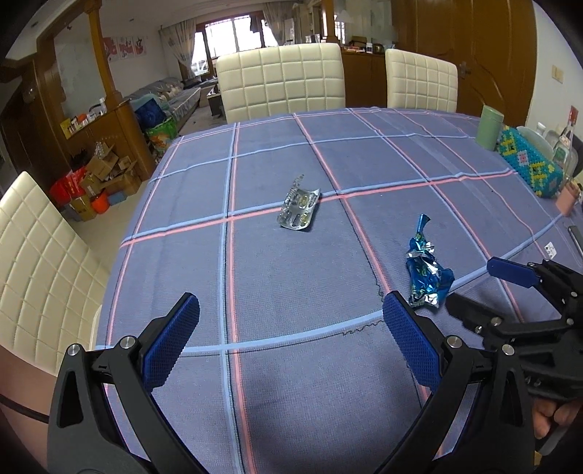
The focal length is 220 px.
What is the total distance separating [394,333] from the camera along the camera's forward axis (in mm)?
93

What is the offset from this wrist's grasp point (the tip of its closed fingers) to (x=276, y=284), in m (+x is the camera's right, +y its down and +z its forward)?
(-0.014, 0.015, 0.086)

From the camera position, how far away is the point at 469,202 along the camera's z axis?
10.55 inches

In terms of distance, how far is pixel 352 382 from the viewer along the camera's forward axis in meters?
0.147

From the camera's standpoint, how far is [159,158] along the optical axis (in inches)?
86.00

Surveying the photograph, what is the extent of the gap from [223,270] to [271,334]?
8.9cm

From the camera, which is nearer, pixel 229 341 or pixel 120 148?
pixel 229 341

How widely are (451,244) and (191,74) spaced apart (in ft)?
20.691

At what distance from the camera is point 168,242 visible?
0.268 meters

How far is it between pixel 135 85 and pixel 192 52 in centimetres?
224.0

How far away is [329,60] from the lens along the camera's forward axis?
0.544 metres

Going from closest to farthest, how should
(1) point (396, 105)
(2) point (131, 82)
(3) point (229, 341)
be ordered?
(3) point (229, 341), (1) point (396, 105), (2) point (131, 82)

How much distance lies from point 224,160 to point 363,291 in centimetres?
33.2

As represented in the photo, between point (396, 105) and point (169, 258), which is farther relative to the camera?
point (396, 105)

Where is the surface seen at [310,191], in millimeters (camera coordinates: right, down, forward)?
(27, -58, 301)

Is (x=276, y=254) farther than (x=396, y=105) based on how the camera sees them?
No

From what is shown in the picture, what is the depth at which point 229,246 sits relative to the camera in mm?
254

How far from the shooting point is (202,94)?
3693 mm

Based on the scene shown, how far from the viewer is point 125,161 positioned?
1.698 metres

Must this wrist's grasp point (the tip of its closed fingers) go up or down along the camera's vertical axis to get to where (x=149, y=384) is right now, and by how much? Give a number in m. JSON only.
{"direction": "down", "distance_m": 0.017}

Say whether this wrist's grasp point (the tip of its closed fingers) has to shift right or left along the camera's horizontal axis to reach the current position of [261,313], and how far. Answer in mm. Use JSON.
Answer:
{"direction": "left", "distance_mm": 27}

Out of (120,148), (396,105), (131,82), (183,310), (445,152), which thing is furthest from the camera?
(131,82)

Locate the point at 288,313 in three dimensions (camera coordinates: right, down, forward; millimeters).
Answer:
(-2, 71, 195)

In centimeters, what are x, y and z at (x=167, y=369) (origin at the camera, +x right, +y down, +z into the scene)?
(-4.9, 5.4, 6.7)

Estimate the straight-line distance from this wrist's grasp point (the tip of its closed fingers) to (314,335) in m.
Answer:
0.074

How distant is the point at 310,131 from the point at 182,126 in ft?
11.021

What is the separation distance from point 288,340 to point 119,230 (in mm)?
1973
